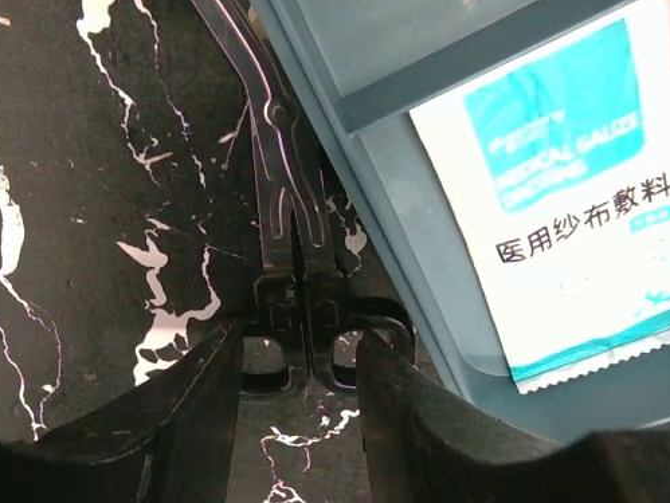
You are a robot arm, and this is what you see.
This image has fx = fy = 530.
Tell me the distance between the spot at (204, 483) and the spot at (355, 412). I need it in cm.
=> roughly 8.7 cm
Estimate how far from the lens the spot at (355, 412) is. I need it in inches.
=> roughly 6.9 in
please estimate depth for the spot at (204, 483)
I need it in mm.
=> roughly 93 mm
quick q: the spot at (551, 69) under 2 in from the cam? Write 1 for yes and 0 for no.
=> 0
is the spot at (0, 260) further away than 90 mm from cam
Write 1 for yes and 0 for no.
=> 1
